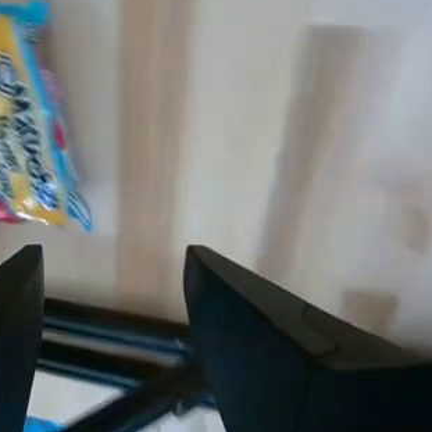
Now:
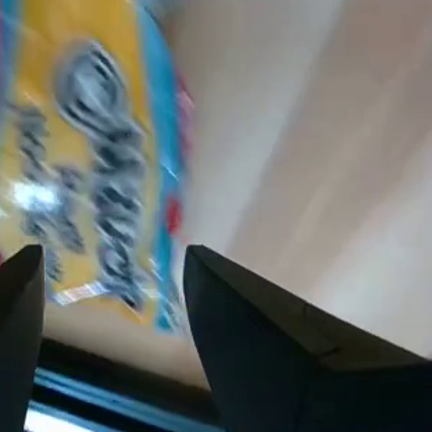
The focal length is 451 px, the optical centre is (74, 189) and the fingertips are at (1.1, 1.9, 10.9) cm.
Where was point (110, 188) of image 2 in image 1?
[22, 122]
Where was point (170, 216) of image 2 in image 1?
[56, 134]
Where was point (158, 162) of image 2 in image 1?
[38, 101]
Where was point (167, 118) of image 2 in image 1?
[36, 80]
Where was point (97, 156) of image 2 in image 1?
[13, 105]
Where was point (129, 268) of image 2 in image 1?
[42, 170]
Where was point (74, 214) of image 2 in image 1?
[9, 141]
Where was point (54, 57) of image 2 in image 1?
out of view
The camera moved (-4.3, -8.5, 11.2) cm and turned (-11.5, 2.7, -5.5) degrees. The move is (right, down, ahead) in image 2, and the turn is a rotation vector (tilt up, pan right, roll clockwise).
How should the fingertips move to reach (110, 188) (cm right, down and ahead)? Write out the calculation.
Match in image 1: (22, 122)
Lens distortion: small
Without the rotation = (22, 122) rotated by (11.5, -2.7, 5.5) degrees = (9, 18)
Shift in y = 18 - 188 = -170 px
Pixels from centre = 18 - 189 = -171 px
Depth = (focal length * move down - pixels from centre * move ahead) / shift = (451 * (-8.5) - (-171) * 11.2) / (-170) = (-3833.5 - (-1915.2)) / (-170) = -1918.3 / (-170) = 11.3 cm
Right of the camera = (x - centre x) * depth / focal length = (110 - 74) * 11.3 / 451 = 0.9 cm
Down from the camera = (y - centre y) * depth / focal length = (188 - 189) * 11.3 / 451 = 0.0 cm
From the fingertips = (right, down, depth) - fingertips = (0.9, 0.0, 11.3) - (1.1, 1.9, 10.9) = (-0.2, -1.9, 0.4) cm
Between the fingers? maybe
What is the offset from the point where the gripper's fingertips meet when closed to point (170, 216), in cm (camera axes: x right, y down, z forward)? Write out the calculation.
Match in image 1: (56, 134)
Lens distortion: small
Without the rotation = (56, 134) rotated by (11.5, -2.7, 5.5) degrees = (43, 36)
Shift in y = 36 - 216 = -180 px
Pixels from centre = 36 - 189 = -153 px
Depth = (focal length * move down - pixels from centre * move ahead) / shift = (451 * (-8.5) - (-153) * 11.2) / (-180) = (-3833.5 - (-1713.6)) / (-180) = -2119.9 / (-180) = 11.8 cm
Right of the camera = (x - centre x) * depth / focal length = (170 - 74) * 11.8 / 451 = 2.5 cm
Down from the camera = (y - centre y) * depth / focal length = (216 - 189) * 11.8 / 451 = 0.7 cm
From the fingertips = (right, down, depth) - fingertips = (2.5, 0.7, 11.8) - (1.1, 1.9, 10.9) = (1.4, -1.2, 0.9) cm
Between the fingers? maybe
